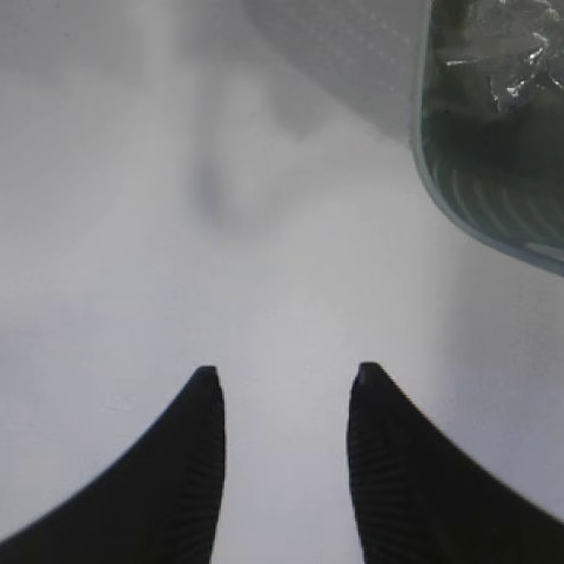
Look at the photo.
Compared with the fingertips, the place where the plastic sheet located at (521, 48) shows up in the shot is higher.
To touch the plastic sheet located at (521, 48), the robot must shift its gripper 8 centimeters right, 6 centimeters up and 11 centimeters forward.
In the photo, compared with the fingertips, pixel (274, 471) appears lower.
